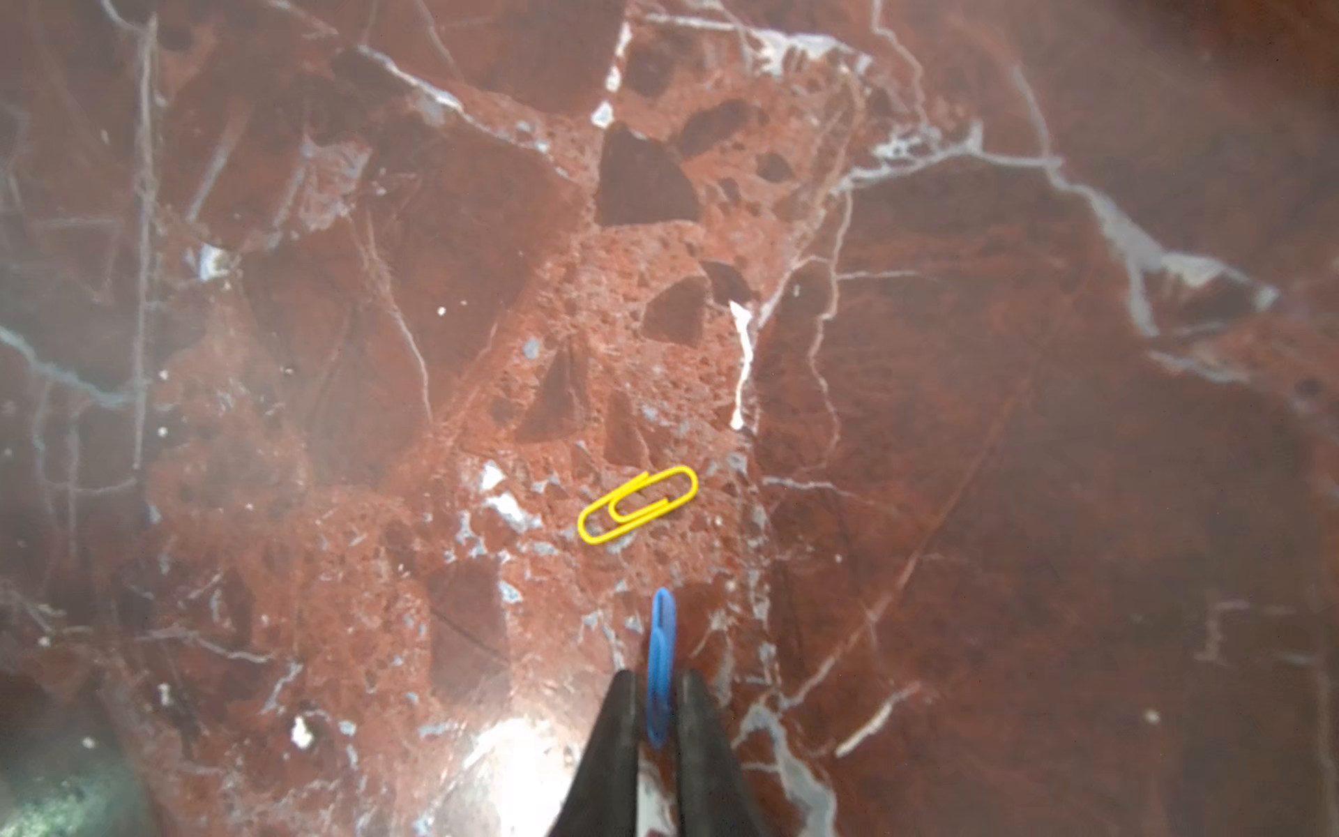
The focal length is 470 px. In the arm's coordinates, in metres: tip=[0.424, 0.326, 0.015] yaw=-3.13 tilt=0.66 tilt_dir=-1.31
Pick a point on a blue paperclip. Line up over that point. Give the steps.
Blue paperclip: pixel (662, 645)
Spot straight below the gripper: (660, 685)
Offset right in the image ≈ 0.000 m
Offset up in the image ≈ 0.007 m
Image right, in the arm's axes = (cos(yaw), sin(yaw)) = (cos(-3.13), sin(-3.13)) = (-1.000, -0.012)
Image up, in the arm's axes = (-sin(yaw), cos(yaw)) = (0.012, -1.000)
Move = offset right × image right + offset up × image up = 0.000 × (-1.000, -0.012) + 0.007 × (0.012, -1.000) = (0.000, -0.007) m
Goal = tip + move = (0.424, 0.326) + (0.000, -0.007) = (0.424, 0.319) m
Distance to move = √(0.000² + (-0.007)²) = 0.007 m
Already lined up (within 0.02 m)? 0.007 < 0.02, so yes
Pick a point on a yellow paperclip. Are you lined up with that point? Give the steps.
Yellow paperclip: pixel (637, 505)
Spot straight below the gripper: (660, 685)
Offset right in the image ≈ -0.006 m
Offset up in the image ≈ 0.035 m
Image right, in the arm's axes = (cos(yaw), sin(yaw)) = (cos(-3.13), sin(-3.13)) = (-1.000, -0.012)
Image up, in the arm's axes = (-sin(yaw), cos(yaw)) = (0.012, -1.000)
Move = offset right × image right + offset up × image up = -0.006 × (-1.000, -0.012) + 0.035 × (0.012, -1.000) = (0.006, -0.035) m
Goal = tip + move = (0.424, 0.326) + (0.006, -0.035) = (0.430, 0.291) m
Distance to move = √(0.006² + (-0.035)²) = 0.036 m
Lined up (within 0.02 m)? 0.036 ≥ 0.02, so no
